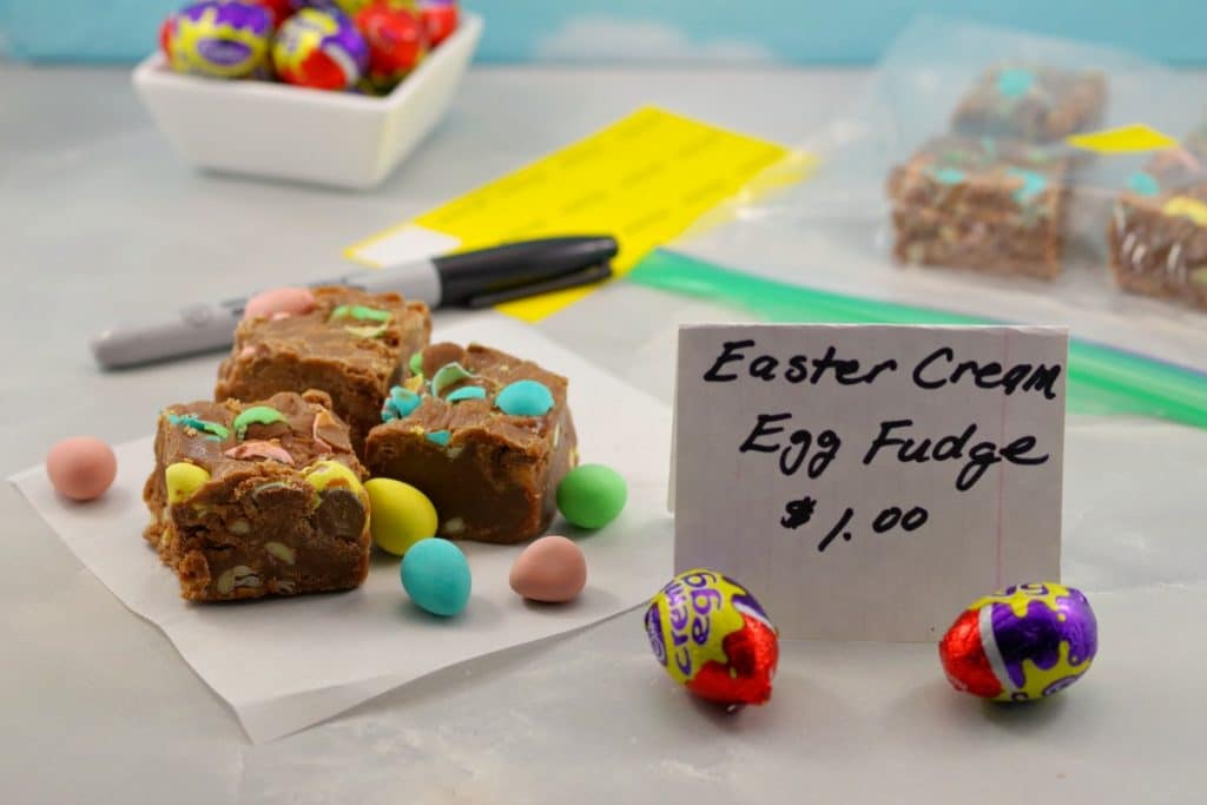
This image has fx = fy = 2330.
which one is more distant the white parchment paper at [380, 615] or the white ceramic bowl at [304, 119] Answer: The white ceramic bowl.
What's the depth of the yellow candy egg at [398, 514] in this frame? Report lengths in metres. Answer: 0.539 metres.
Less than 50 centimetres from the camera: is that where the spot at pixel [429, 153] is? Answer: No.
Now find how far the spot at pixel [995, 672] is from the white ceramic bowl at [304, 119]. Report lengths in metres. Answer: 0.355 metres.
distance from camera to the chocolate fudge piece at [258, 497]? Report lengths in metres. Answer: 0.519 metres.
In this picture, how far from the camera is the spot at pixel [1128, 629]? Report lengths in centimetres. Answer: 52.3 centimetres.
